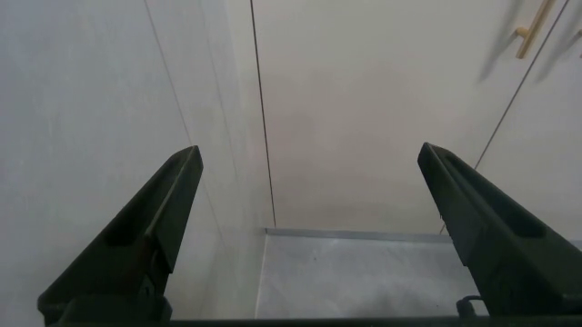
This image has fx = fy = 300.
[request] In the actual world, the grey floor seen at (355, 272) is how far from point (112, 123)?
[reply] 675 millimetres
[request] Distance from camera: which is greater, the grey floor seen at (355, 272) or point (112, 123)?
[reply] the grey floor seen at (355, 272)
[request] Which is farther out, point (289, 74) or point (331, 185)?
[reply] point (331, 185)
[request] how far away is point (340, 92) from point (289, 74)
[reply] 86 millimetres
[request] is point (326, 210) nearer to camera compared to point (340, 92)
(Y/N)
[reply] N
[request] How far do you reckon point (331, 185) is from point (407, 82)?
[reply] 261 millimetres
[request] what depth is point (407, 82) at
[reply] 453 millimetres
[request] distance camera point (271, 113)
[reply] 505 millimetres
